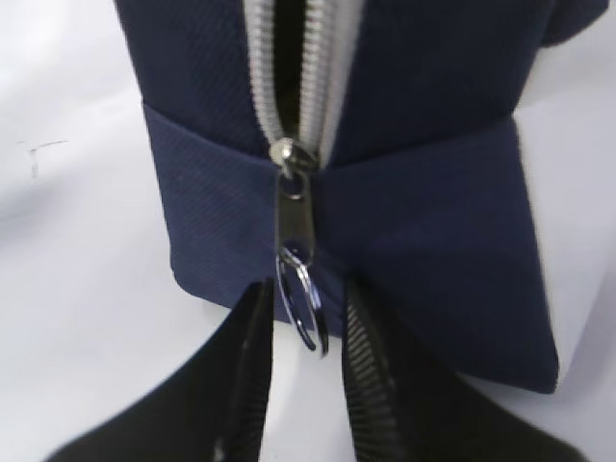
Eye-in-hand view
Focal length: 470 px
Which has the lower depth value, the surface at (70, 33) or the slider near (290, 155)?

The slider near (290, 155)

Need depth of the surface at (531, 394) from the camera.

0.156 m

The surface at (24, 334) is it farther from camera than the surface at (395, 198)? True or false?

True

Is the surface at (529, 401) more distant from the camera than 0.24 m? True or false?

False

